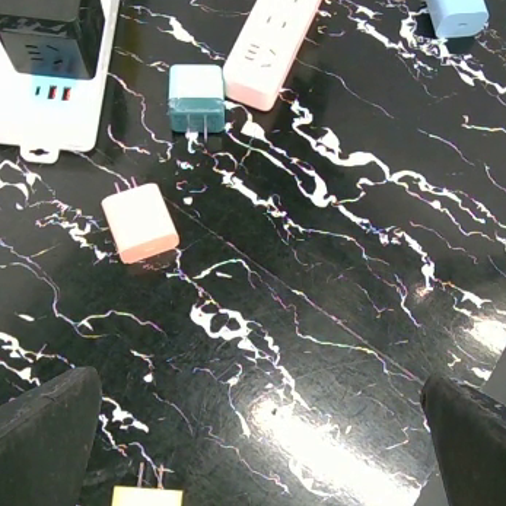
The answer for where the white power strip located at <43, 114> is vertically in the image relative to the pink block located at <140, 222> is up.
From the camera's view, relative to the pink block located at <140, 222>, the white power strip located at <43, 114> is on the left.
